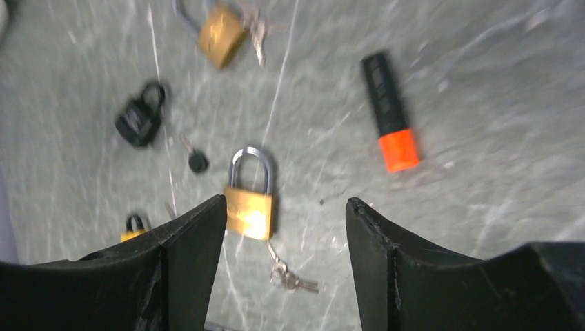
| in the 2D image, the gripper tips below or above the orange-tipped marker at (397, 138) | Below |
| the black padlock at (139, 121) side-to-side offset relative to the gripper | 20.0 centimeters left |
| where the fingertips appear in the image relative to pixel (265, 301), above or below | Above |
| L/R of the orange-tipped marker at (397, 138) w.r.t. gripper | Right |
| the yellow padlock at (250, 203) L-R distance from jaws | 4.7 centimeters left |
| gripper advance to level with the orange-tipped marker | 10.2 centimeters |
